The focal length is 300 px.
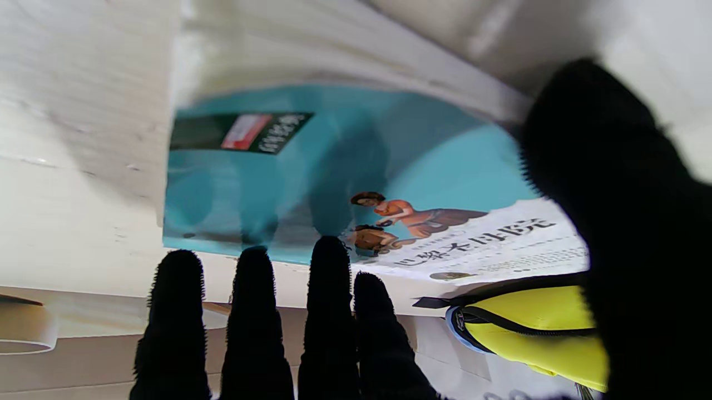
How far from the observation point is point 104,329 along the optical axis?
42.0cm

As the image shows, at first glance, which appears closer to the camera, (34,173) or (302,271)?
(34,173)

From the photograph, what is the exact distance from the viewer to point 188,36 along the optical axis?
0.060 meters

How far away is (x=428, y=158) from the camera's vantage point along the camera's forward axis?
0.093m

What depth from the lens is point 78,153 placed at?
0.322ft

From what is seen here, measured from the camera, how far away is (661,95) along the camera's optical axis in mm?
72

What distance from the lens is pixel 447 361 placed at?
0.666 meters

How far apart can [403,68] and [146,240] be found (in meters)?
0.179

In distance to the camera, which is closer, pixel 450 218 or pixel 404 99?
pixel 404 99

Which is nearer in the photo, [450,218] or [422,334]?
[450,218]

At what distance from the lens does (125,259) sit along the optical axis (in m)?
0.219

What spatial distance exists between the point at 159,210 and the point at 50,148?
0.048m

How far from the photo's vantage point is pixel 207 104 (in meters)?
0.077

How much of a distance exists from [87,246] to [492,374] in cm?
85.9

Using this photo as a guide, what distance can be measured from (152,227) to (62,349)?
0.419 metres

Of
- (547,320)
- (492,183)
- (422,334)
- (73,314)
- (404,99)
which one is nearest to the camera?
(404,99)

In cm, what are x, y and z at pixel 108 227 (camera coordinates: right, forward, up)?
(-12.4, 16.0, -1.5)

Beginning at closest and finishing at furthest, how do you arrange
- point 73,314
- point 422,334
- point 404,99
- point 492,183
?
point 404,99 → point 492,183 → point 73,314 → point 422,334

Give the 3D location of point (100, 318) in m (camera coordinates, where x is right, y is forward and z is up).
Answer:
(-0.336, 0.417, -0.165)

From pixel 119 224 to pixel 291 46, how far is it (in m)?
0.148

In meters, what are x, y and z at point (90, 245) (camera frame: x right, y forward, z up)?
(-0.158, 0.188, -0.029)

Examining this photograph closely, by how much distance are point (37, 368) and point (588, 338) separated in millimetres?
608

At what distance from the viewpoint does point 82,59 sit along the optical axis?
6.6cm
